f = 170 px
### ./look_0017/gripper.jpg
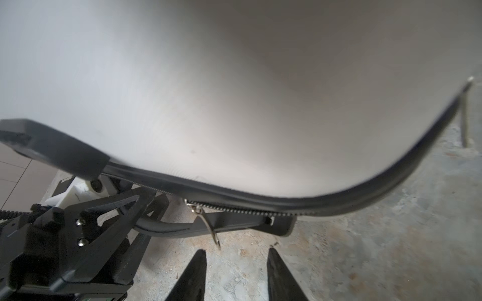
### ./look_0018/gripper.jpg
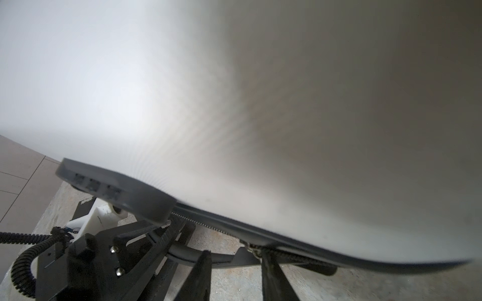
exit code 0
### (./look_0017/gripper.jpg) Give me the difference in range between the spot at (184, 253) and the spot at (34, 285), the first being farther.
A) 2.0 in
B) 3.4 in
B

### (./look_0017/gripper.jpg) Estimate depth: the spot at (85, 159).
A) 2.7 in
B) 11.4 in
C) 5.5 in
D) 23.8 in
A

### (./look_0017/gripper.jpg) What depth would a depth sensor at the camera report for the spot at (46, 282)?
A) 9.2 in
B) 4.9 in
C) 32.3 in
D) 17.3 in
B

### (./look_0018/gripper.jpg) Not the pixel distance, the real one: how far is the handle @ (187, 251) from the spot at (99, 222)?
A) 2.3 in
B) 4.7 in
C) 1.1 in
B

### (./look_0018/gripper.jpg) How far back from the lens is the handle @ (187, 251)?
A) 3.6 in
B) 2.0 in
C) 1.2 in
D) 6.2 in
D

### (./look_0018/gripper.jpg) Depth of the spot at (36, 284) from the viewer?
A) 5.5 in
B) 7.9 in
A

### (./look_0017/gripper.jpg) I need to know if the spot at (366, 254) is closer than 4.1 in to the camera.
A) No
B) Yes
A

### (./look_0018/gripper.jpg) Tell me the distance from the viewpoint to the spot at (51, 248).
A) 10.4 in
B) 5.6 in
B

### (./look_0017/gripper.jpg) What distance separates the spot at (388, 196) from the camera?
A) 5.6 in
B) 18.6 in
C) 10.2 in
A

